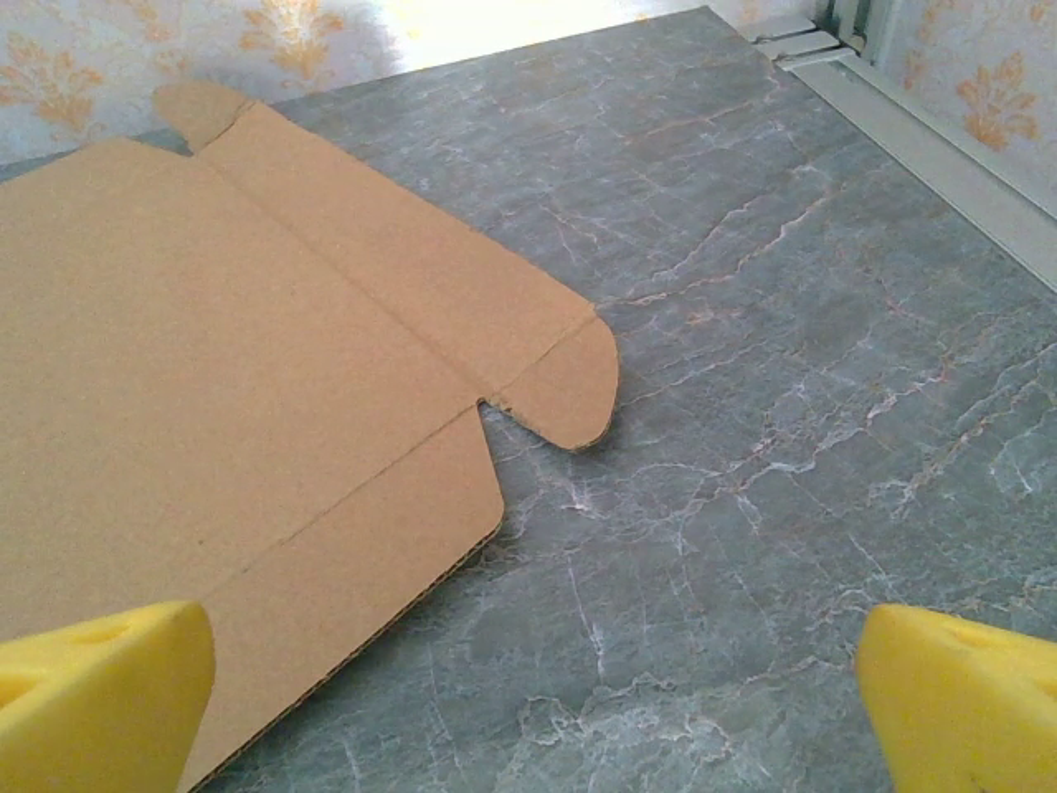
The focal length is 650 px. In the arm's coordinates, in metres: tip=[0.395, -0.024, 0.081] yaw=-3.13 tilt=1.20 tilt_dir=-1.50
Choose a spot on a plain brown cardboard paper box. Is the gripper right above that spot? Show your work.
Plain brown cardboard paper box: pixel (258, 342)
Going straight down, the gripper lands at: (584, 752)
Gap right in the image ≈ -0.117 m
Gap up in the image ≈ 0.145 m
Image right, in the arm's axes = (cos(yaw), sin(yaw)) = (cos(-3.13), sin(-3.13)) = (-1.000, -0.012)
Image up, in the arm's axes = (-sin(yaw), cos(yaw)) = (0.012, -1.000)
Move = gap right · image right + gap up · image up = -0.117 · (-1.000, -0.012) + 0.145 · (0.012, -1.000) = (0.119, -0.144) m
Goal = tip + move = (0.395, -0.024) + (0.119, -0.144) = (0.514, -0.168) m
Length of the move = √(0.119² + (-0.144)²) = 0.187 m
Lined up (within 0.02 m)? 0.187 ≥ 0.02, so no
